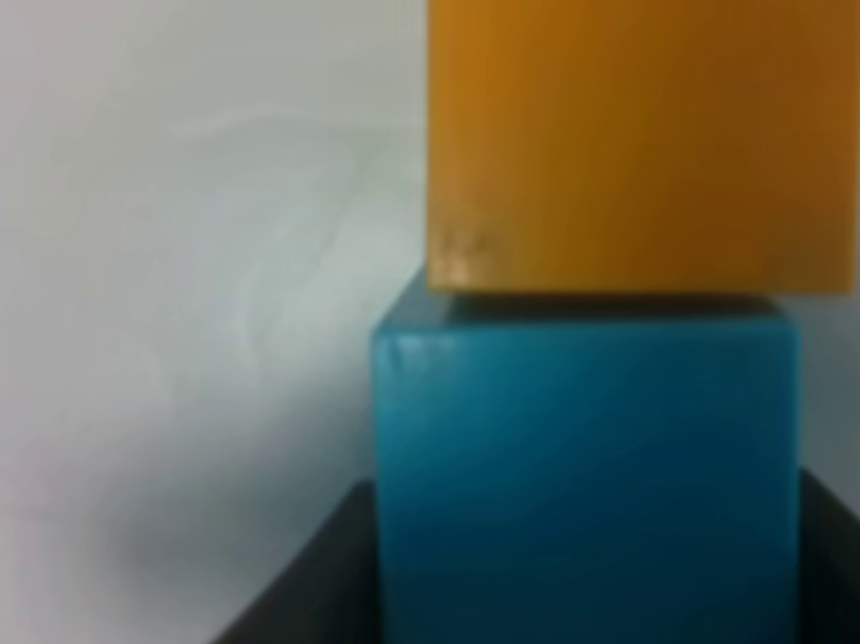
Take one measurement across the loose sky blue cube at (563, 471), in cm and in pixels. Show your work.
True size: about 4.1 cm
Opposite edges: (376, 471), (797, 471)
Apparent size = 797 - 376 = 421 px
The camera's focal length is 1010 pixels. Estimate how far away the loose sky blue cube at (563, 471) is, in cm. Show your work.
Depth = focal length * true size / apparent size = 1010 * 4.1 / 421 = 9.8 cm
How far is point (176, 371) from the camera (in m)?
0.13
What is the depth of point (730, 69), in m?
0.09
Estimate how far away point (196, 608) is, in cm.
9.0
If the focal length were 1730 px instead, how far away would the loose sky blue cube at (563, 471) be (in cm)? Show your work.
Depth = focal length * true size / apparent size = 1730 * 4.1 / 421 = 16.8 cm
